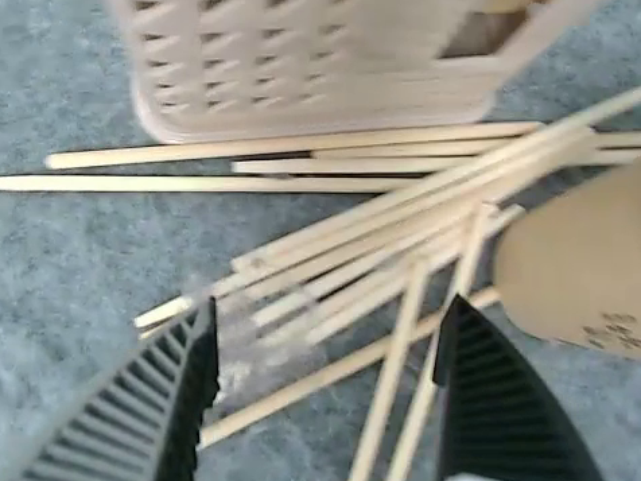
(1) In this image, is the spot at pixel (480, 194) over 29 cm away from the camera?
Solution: No.
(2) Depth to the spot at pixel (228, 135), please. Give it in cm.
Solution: 21.5
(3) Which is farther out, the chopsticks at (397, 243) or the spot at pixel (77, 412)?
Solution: chopsticks at (397, 243)
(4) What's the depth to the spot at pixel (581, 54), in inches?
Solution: 9.1
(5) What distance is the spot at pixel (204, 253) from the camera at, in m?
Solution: 0.210
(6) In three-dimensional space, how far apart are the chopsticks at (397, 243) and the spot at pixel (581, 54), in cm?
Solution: 10.0
